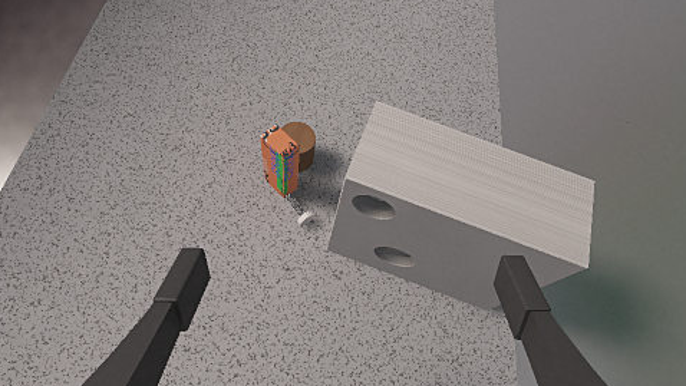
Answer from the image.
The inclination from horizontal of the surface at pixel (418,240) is 90°.
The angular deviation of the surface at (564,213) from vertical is 90°.
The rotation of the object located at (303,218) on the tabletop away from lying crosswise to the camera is 52°.
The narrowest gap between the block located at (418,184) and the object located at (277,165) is 3.7 centimeters.
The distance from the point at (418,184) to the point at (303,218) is 11.3 centimeters.
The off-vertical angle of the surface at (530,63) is 90°.
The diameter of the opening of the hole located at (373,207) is 2.3 centimeters.
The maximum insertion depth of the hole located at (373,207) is 1.1 centimeters.
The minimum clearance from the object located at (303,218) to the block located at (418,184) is 1.7 centimeters.
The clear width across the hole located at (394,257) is 2.8 centimeters.
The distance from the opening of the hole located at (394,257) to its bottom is 0.7 centimeters.
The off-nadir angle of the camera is 27°.
